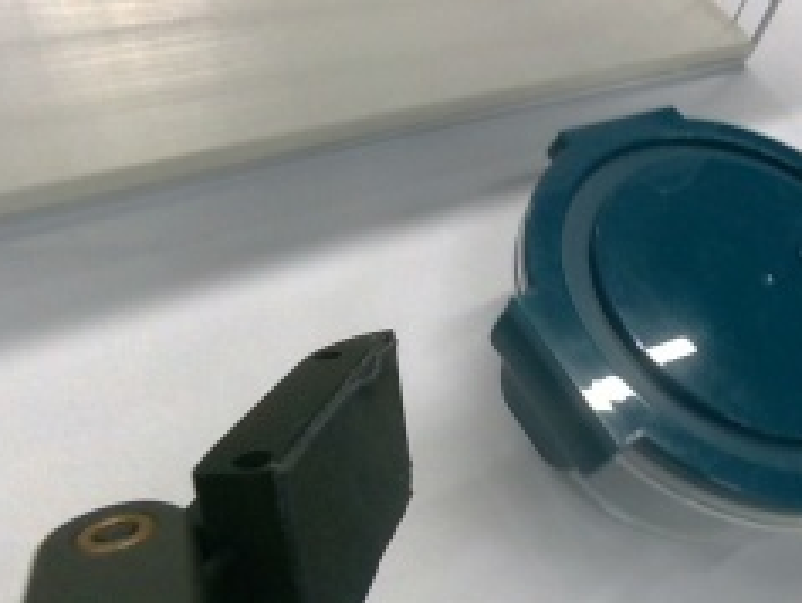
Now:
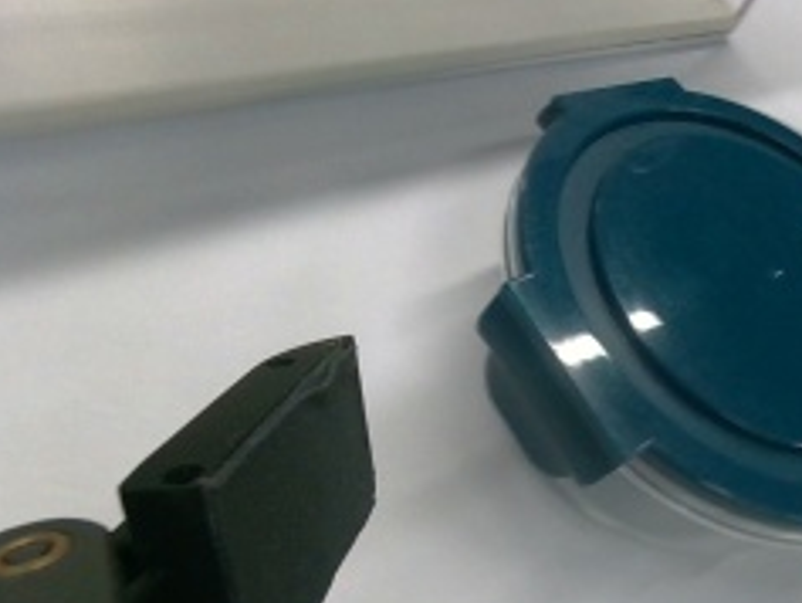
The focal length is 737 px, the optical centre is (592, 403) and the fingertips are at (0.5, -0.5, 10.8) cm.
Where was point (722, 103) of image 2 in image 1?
[721, 127]
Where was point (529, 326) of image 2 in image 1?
[533, 335]
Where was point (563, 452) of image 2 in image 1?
[565, 446]
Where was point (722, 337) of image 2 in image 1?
[714, 339]
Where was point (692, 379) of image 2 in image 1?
[683, 378]
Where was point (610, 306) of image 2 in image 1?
[608, 315]
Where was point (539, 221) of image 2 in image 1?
[543, 243]
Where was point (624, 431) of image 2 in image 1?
[618, 425]
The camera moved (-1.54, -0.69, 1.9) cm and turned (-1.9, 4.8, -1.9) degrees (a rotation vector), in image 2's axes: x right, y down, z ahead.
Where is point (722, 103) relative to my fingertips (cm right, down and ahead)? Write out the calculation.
Same point in image 1: (721, 127)
Lens distortion: small
Corrected for the turn = (721, 127) rotated by (1.9, -4.8, 1.9) degrees = (669, 106)
Parallax in x = 669 − 722 = -53 px
Pixels from centre = 669 − 592 = 77 px
Depth = (focal length × move right − pixels from centre × move ahead) ÷ parallax = (737 × (-1.54) − 77 × 1.9) ÷ (-53) = (-1134.98 − 146.3) ÷ (-53) = -1281.28 ÷ (-53) = 24.2 cm
Right of the camera = (x − centre x) × depth ÷ focal length = (722 − 592) × 24.2 ÷ 737 = 4.3 cm
Down from the camera = (y − centre y) × depth ÷ focal length = (103 − 403) × 24.2 ÷ 737 = -9.9 cm
From the fingertips = (right, down, depth) − fingertips = (4.3, -9.9, 24.2) − (0.5, -0.5, 10.8) = (3.8, -9.4, 13.4) cm
Is that point where the fingertips would close? no
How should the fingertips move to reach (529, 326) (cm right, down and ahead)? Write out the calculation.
Same point in image 1: (533, 335)
Lens distortion: small
Corrected for the turn = (533, 335) rotated by (1.9, -4.8, 1.9) degrees = (473, 306)
Parallax in x = 473 − 529 = -56 px
Pixels from centre = 473 − 592 = -119 px
Depth = (focal length × move right − pixels from centre × move ahead) ÷ parallax = (737 × (-1.54) − (-119) × 1.9) ÷ (-56) = (-1134.98 − (-226.1)) ÷ (-56) = -908.88 ÷ (-56) = 16.2 cm
Right of the camera = (x − centre x) × depth ÷ focal length = (529 − 592) × 16.2 ÷ 737 = -1.4 cm
Down from the camera = (y − centre y) × depth ÷ focal length = (326 − 403) × 16.2 ÷ 737 = -1.7 cm
From the fingertips = (right, down, depth) − fingertips = (-1.4, -1.7, 16.2) − (0.5, -0.5, 10.8) = (-1.9, -1.2, 5.4) cm
Is that point where the fingertips would close? no
